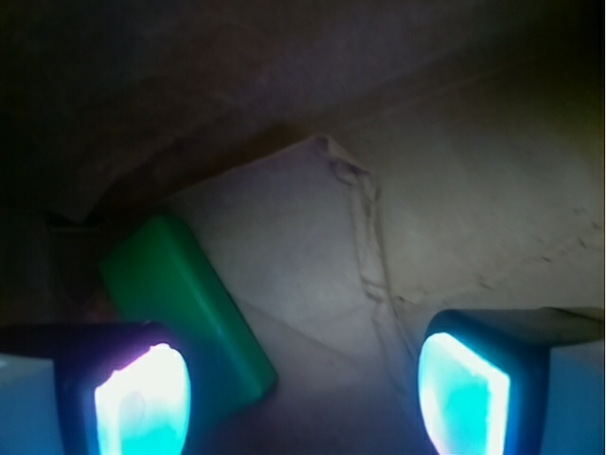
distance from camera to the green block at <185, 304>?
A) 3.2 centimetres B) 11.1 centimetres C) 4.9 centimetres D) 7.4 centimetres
B

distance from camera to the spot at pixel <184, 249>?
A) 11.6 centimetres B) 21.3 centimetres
A

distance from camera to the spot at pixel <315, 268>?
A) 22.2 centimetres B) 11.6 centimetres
B

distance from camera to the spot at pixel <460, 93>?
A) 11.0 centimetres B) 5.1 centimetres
A

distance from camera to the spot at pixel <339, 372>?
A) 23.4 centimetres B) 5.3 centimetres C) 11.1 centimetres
C

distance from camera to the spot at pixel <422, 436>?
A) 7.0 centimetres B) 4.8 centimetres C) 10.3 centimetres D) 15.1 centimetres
C

